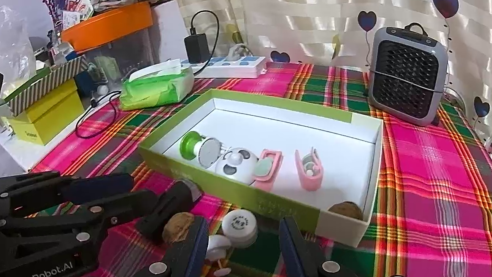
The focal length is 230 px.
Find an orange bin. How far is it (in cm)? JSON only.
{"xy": [110, 24], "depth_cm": 41.5}
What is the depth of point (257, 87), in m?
0.408
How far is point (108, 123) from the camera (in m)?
0.380
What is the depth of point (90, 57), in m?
0.489
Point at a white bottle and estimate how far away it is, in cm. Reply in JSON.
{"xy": [240, 225], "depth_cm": 17.5}
